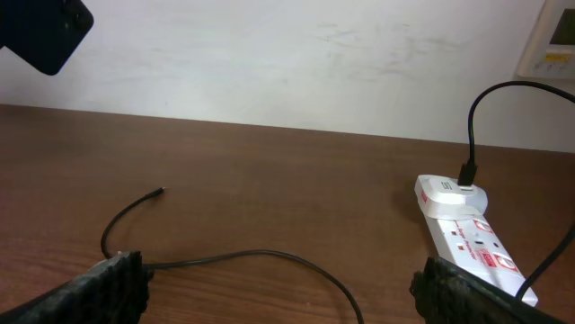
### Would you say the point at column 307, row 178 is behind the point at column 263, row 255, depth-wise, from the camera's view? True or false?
true

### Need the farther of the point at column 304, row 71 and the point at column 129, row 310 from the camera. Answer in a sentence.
Ranking the point at column 304, row 71 and the point at column 129, row 310 by depth, the farther comes out as the point at column 304, row 71.

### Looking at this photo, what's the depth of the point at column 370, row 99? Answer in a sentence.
Relative to the camera, the point at column 370, row 99 sits at a depth of 22.9 inches.

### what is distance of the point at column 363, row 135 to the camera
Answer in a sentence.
The point at column 363, row 135 has a depth from the camera of 24.2 inches.

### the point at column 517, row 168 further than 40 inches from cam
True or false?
false

